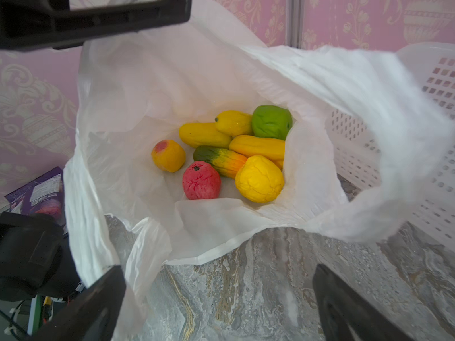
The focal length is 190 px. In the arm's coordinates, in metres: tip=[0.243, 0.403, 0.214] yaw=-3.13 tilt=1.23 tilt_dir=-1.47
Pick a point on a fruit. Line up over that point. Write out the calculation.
Fruit: pixel (260, 178)
Spot straight below the gripper: (254, 324)
Offset right in the picture ≈ 0.037 m
Offset up in the picture ≈ 0.158 m
Picture right, in the arm's axes = (cos(yaw), sin(yaw)) = (cos(-3.13), sin(-3.13)) = (-1.000, -0.012)
Picture up, in the arm's axes = (-sin(yaw), cos(yaw)) = (0.012, -1.000)
Move = offset right × picture right + offset up × picture up = 0.037 × (-1.000, -0.012) + 0.158 × (0.012, -1.000) = (-0.035, -0.158) m
Target = tip + move = (0.243, 0.403) + (-0.035, -0.158) = (0.208, 0.245) m
Distance to move = √((-0.035)² + (-0.158)²) = 0.162 m
Lined up before the move (within 0.02 m)? 0.162 ≥ 0.02, so no
